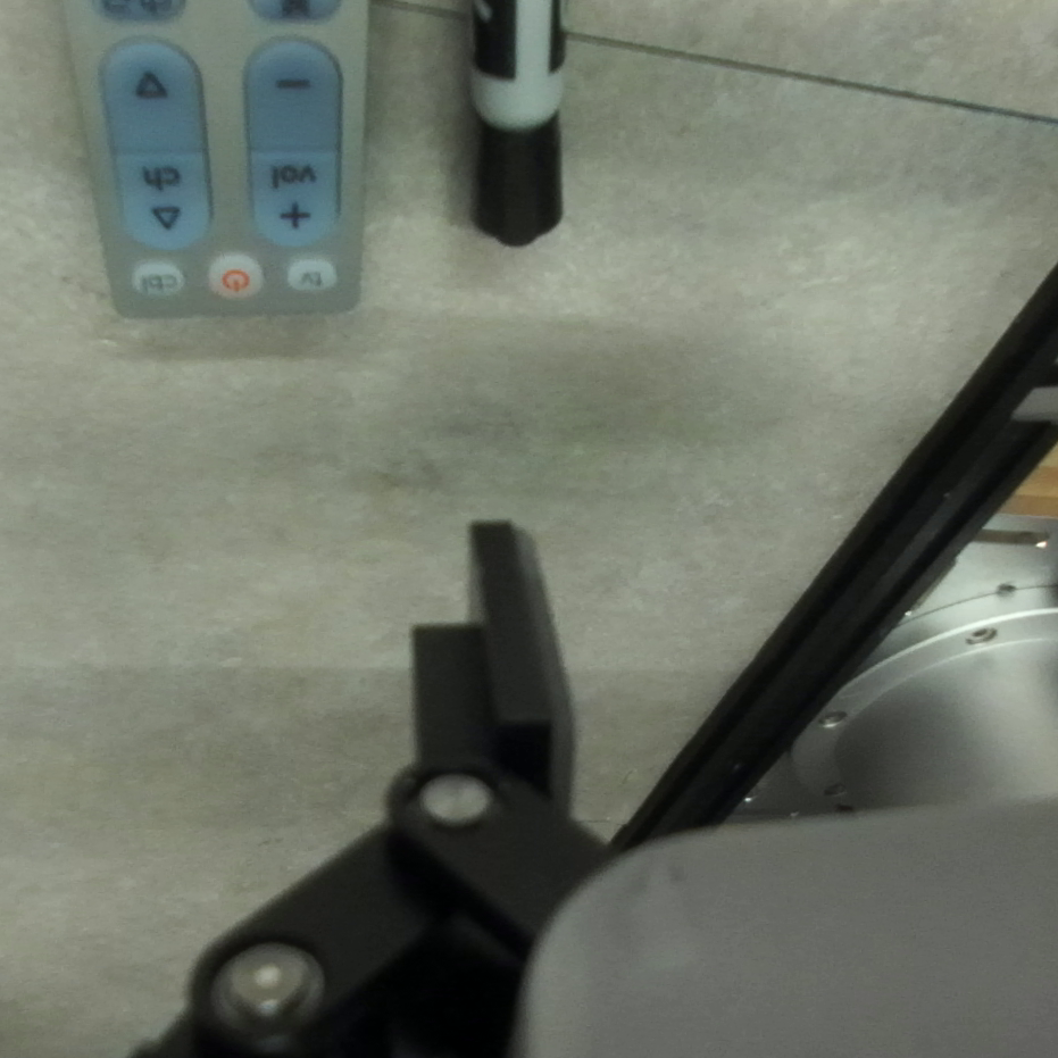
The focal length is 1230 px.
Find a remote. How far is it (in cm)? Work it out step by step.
Location: (218, 126)
Edge pixels: (83, 118), (366, 118)
Size in the image = 366 - 83 = 283 px
True size ≈ 4.6 cm
Distance = focal length * true size / size in the image = 1230 * 4.6 / 283 = 20.0 cm
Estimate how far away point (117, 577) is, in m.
0.32
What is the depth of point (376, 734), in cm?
40.0
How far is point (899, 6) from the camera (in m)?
0.22
